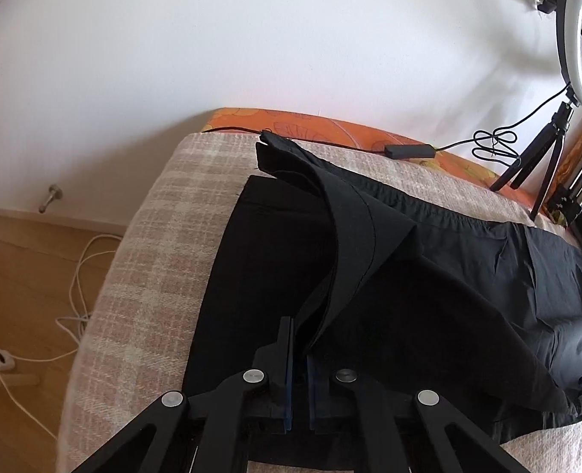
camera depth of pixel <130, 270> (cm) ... 16.4
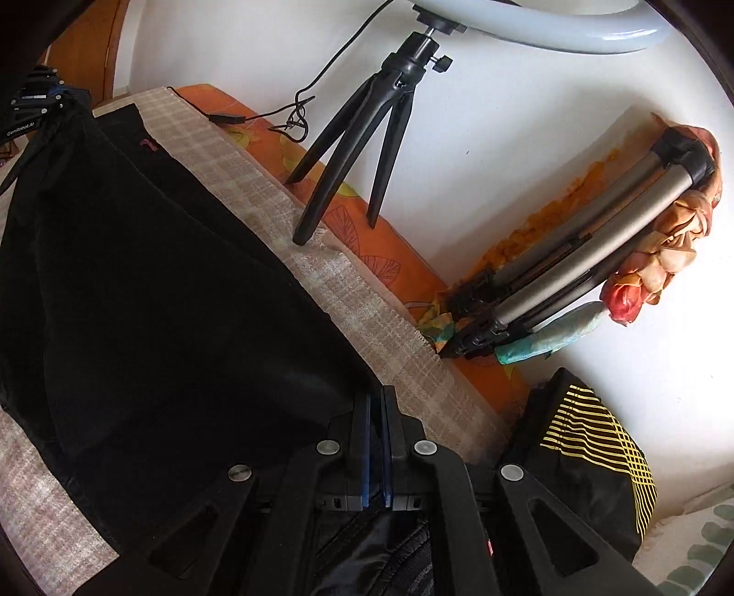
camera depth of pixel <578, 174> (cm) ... 16.9
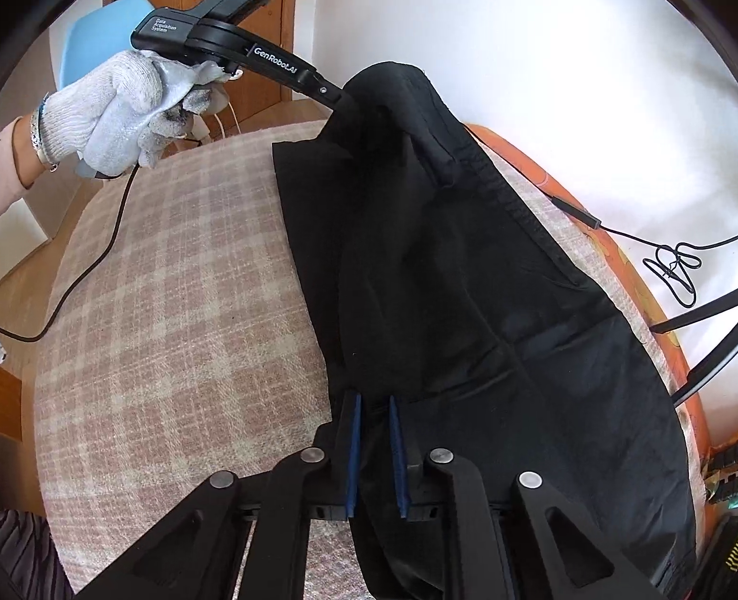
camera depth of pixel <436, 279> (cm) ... 18.4
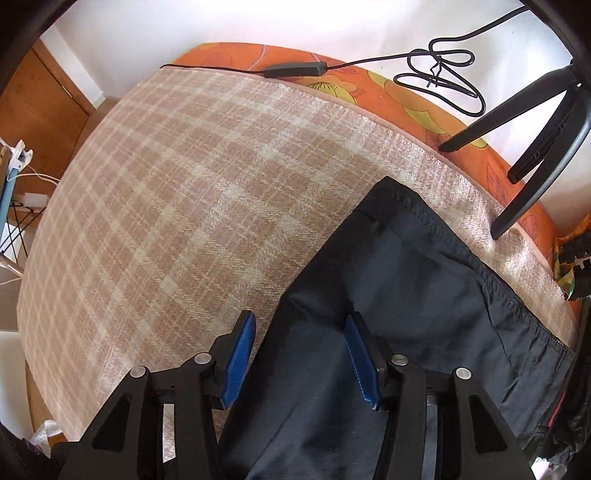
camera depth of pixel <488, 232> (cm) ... 14.1
